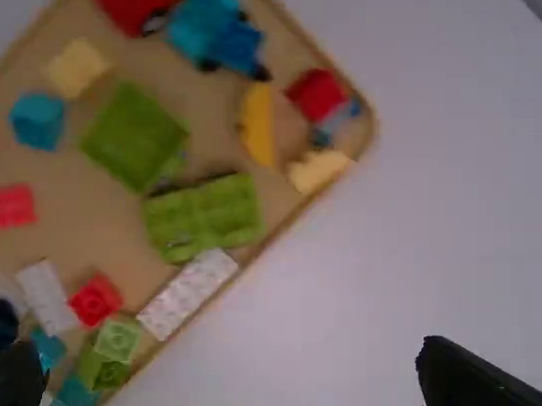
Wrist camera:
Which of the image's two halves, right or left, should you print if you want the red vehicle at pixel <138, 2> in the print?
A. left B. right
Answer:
A. left
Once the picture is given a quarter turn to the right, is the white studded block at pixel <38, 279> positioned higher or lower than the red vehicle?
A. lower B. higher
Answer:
B. higher
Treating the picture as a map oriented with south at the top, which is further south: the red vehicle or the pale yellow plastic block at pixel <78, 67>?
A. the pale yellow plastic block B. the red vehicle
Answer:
B. the red vehicle
